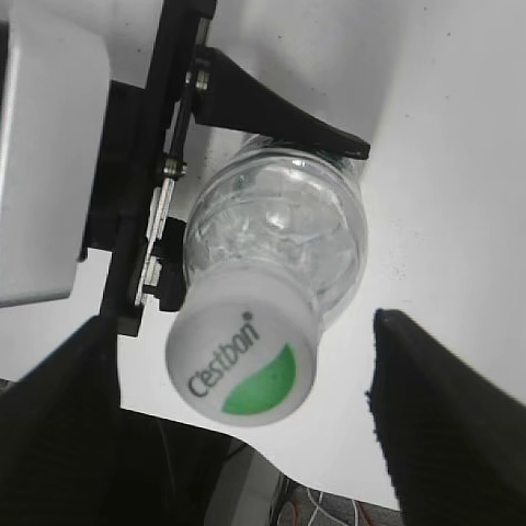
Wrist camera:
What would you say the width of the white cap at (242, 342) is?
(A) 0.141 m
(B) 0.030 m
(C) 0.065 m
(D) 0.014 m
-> B
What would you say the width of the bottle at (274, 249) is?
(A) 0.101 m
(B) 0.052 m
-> B
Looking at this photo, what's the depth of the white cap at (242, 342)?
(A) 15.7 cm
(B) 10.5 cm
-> B
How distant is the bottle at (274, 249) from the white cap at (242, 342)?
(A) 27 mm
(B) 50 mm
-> B
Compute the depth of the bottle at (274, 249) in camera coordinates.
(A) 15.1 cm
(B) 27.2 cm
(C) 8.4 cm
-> A
